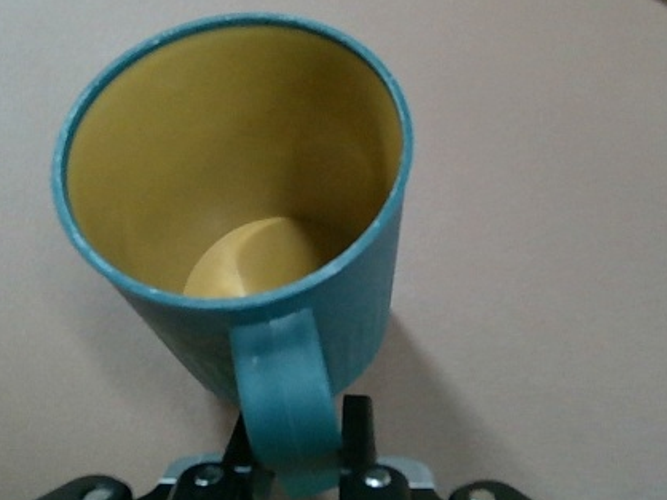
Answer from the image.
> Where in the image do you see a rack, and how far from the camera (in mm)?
rack not visible
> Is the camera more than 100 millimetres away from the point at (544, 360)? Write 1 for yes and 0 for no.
1
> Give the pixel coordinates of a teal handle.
(284, 390)
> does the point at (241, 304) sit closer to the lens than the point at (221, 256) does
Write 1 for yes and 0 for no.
1
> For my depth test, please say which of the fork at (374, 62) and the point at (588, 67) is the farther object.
fork not visible
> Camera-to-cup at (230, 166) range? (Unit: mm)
200
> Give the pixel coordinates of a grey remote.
no grey remote in this image
